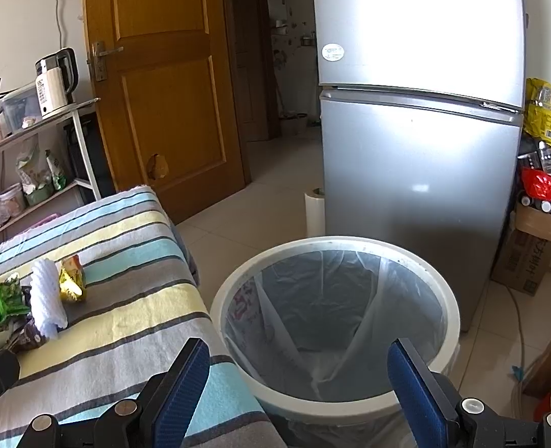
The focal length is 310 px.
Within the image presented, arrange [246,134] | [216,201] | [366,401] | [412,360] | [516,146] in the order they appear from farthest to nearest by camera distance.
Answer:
[246,134] → [216,201] → [516,146] → [366,401] → [412,360]

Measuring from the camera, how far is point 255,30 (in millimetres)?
2658

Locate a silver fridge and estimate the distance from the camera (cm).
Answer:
(421, 91), 57.1 cm

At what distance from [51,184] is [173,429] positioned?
4.914ft

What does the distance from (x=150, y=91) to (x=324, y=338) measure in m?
1.33

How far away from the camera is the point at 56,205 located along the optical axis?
1.21 metres

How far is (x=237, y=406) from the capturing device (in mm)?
161

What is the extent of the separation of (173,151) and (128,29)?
25.99 inches

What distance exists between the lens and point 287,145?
2795 millimetres

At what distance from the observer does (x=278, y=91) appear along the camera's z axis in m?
3.18

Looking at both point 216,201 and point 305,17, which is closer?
point 216,201

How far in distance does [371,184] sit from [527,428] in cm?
72.3

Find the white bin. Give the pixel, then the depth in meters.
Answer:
[446,310], 0.255 meters

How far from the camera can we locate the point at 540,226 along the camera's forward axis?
2.299ft

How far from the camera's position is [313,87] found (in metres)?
3.60

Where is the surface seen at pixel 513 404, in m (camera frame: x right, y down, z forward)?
(0.587, 0.425, 0.508)

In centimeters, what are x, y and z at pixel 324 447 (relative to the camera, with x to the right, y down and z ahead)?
(3.9, 18.7, 21.2)

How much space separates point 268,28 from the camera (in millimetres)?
2742

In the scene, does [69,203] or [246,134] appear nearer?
[69,203]
